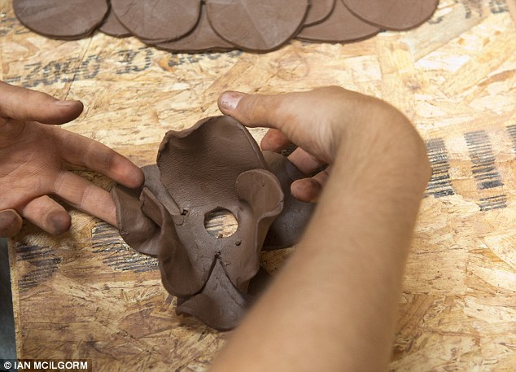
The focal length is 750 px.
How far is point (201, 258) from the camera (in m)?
0.498
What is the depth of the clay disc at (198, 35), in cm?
59.6
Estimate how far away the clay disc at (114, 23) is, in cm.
60.7
